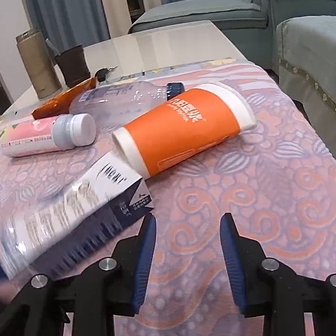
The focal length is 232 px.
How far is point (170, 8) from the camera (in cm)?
119.7
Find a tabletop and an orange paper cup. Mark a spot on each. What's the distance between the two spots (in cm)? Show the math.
Tabletop: at (284, 184), depth ≈ 18.0 cm
Orange paper cup: at (186, 131), depth ≈ 19.1 cm
Difference across the image ≈ 9.2 cm
Depth difference = 19.1 - 18.0 = 1.1 cm
Straight-line distance = sqrt(difference across the image^2 + depth difference^2) = sqrt(9.2^2 + 1.1^2) = 9.3 cm
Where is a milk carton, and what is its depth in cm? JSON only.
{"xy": [85, 214], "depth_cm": 14.9}
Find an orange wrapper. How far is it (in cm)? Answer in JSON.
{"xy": [63, 97], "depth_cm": 28.1}
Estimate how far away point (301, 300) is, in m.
0.053
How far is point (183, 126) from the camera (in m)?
0.191
